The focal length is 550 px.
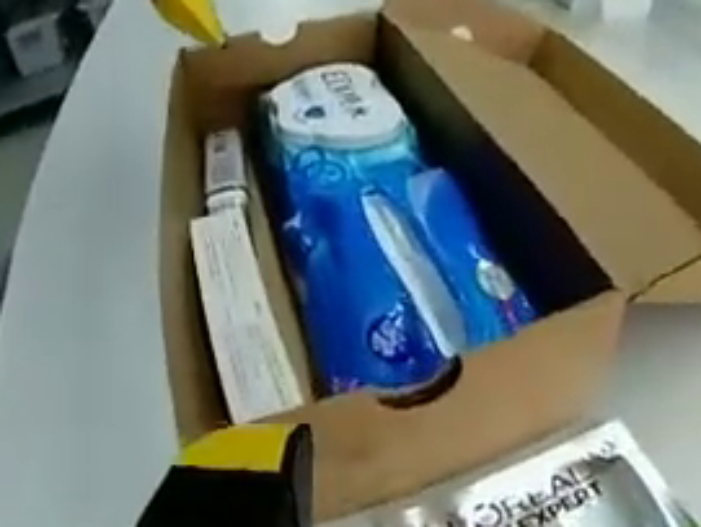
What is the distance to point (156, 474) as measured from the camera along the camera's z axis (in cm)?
24.1

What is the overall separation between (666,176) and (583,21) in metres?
0.335

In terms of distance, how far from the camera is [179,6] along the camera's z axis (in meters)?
0.251

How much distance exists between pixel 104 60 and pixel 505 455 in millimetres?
612

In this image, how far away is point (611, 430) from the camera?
222 millimetres

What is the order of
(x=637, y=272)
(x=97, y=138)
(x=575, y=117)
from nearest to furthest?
(x=637, y=272) < (x=575, y=117) < (x=97, y=138)

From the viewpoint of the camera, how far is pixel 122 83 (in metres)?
0.536

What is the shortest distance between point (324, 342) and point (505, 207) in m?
0.100

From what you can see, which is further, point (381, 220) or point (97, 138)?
point (97, 138)

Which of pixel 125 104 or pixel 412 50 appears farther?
pixel 125 104

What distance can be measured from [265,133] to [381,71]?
99 mm

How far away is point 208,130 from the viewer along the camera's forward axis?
0.388 m

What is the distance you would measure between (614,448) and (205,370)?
17.6 centimetres

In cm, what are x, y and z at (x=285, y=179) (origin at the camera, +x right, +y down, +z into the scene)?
(-3.7, -4.4, 29.9)

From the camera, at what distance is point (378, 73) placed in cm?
38.0

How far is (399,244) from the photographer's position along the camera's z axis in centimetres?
23.7

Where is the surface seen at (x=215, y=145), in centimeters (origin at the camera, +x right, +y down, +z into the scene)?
(-9.6, -7.6, 36.5)

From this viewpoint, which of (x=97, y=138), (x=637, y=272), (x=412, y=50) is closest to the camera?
(x=637, y=272)

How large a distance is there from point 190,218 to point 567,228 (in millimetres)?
189

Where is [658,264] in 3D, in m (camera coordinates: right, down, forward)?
(0.132, 0.003, 0.210)

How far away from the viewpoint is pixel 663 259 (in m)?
0.219

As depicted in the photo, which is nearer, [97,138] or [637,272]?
[637,272]

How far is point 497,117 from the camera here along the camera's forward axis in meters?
0.274
